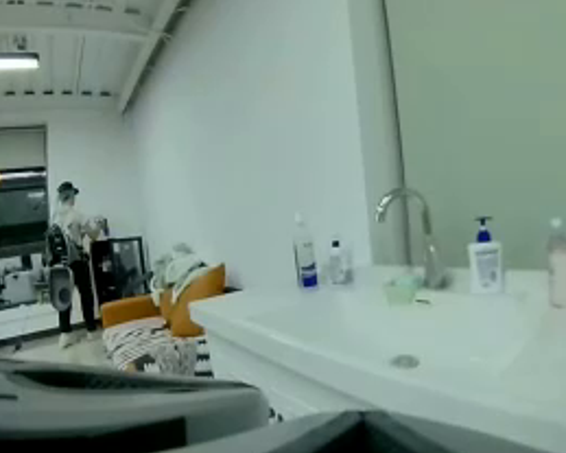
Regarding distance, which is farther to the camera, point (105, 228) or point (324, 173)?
point (105, 228)

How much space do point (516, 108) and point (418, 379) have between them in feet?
2.606

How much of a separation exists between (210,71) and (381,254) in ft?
5.044

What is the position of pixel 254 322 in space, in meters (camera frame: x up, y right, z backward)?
(-0.198, -0.063, -0.681)

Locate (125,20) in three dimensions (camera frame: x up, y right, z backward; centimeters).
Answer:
(165.0, -134.8, -248.4)

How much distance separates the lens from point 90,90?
389.4cm

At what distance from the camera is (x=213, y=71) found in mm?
1875

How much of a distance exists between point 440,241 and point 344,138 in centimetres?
45.4

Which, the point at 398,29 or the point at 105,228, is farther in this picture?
the point at 105,228

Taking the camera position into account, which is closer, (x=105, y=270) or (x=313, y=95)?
(x=313, y=95)

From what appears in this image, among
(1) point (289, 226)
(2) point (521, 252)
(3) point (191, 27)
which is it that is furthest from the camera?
(3) point (191, 27)

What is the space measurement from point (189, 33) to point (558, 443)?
2716mm

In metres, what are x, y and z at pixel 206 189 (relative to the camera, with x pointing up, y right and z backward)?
(0.221, -0.460, -2.022)

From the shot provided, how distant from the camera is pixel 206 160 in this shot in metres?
2.005

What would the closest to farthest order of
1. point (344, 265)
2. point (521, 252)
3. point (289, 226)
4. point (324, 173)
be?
point (521, 252), point (344, 265), point (324, 173), point (289, 226)

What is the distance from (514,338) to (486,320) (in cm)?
8.0

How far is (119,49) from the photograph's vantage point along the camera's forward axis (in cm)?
307.2

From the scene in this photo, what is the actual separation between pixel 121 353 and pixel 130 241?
90.57 inches

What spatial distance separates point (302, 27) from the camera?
1.176 meters

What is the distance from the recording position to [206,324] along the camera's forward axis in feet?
2.633

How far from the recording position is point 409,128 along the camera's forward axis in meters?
1.017

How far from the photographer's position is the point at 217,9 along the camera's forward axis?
71.70 inches

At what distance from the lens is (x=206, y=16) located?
1963 mm
